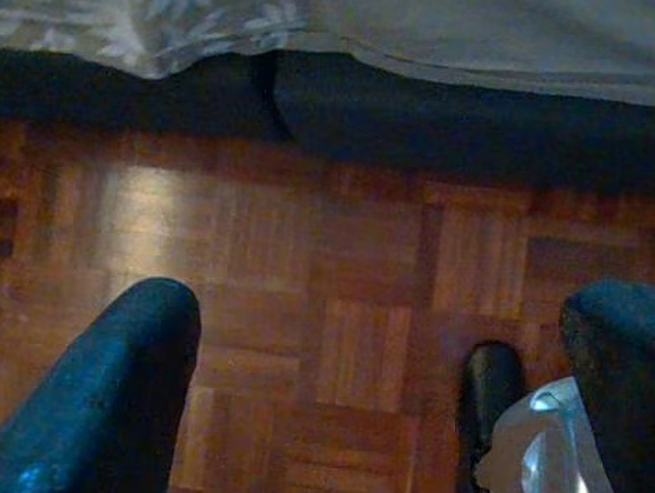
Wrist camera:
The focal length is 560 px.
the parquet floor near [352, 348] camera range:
0.68 metres
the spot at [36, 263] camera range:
0.74 metres
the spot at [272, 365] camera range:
0.69 metres
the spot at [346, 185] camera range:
0.69 metres
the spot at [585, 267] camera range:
0.65 metres
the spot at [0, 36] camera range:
0.40 metres
